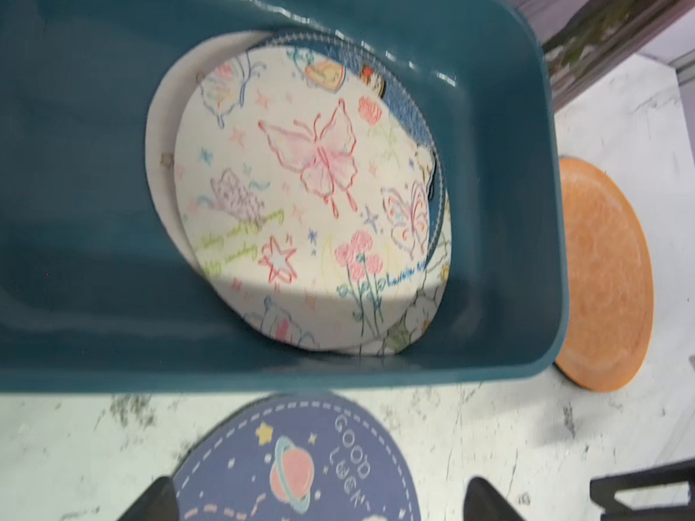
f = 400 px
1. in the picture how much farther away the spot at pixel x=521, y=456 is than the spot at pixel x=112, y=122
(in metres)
0.104 m
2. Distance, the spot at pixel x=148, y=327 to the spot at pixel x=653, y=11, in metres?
0.367 m
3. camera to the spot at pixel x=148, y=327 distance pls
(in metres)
0.204 m
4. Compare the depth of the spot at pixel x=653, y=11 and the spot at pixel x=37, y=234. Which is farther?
the spot at pixel x=653, y=11
